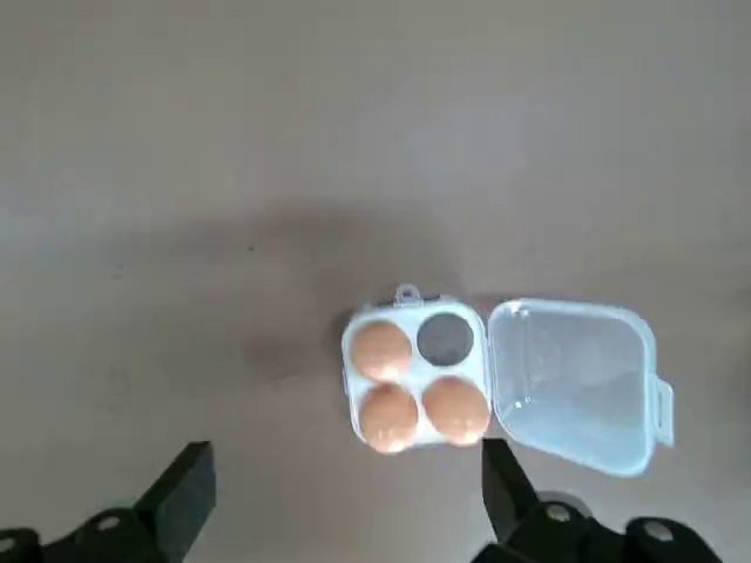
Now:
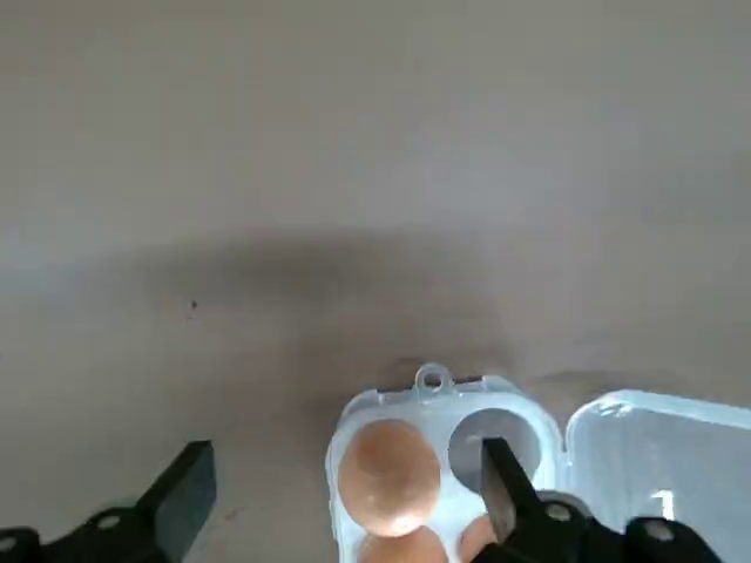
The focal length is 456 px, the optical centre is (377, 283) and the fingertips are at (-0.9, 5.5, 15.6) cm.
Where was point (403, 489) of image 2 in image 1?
[388, 357]
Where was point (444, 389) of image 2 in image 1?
[414, 300]
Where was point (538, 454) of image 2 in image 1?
[471, 340]
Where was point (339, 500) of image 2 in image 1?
[350, 369]
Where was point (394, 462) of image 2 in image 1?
[384, 342]
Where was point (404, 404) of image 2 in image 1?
[389, 308]
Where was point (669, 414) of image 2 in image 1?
[555, 312]
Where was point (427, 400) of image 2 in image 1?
[404, 306]
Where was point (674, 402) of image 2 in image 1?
[558, 304]
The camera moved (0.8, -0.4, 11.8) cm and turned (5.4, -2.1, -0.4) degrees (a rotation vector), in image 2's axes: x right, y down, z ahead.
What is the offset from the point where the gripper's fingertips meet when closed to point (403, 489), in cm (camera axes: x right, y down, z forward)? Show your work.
Same point in image 1: (388, 357)
Lens distortion: small
Without the rotation = (388, 357) rotated by (-5.4, 2.1, 0.4) degrees = (404, 402)
Parallax in y = 402 - 489 = -87 px
Pixels from centre = 402 - 283 = 119 px
Depth = (focal length · move down - pixels from centre · move ahead) / parallax = (456 · (-0.4) - 119 · 11.8) / (-87) = (-182.4 - 1404.2) / (-87) = -1586.6 / (-87) = 18.2 cm
Right of the camera = (x - centre x) · depth / focal length = (403 - 377) · 18.2 / 456 = 1.0 cm
Down from the camera = (y - centre y) · depth / focal length = (489 - 283) · 18.2 / 456 = 8.2 cm
From the fingertips = (right, down, depth) - fingertips = (1.0, 8.2, 18.2) - (-0.9, 5.5, 15.6) = (1.9, 2.7, 2.6) cm
Between the fingers? no
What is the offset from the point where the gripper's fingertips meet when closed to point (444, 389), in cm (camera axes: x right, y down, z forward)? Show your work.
Same point in image 1: (414, 300)
Lens distortion: small
Without the rotation = (414, 300) rotated by (-5.4, 2.1, 0.4) degrees = (431, 344)
Parallax in y = 344 - 389 = -45 px
Pixels from centre = 344 - 283 = 61 px
Depth = (focal length · move down - pixels from centre · move ahead) / parallax = (456 · (-0.4) - 61 · 11.8) / (-45) = (-182.4 - 719.8) / (-45) = -902.2 / (-45) = 20.0 cm
Right of the camera = (x - centre x) · depth / focal length = (444 - 377) · 20.0 / 456 = 2.9 cm
Down from the camera = (y - centre y) · depth / focal length = (389 - 283) · 20.0 / 456 = 4.6 cm
From the fingertips = (right, down, depth) - fingertips = (2.9, 4.6, 20.0) - (-0.9, 5.5, 15.6) = (3.8, -0.9, 4.4) cm
Between the fingers? no
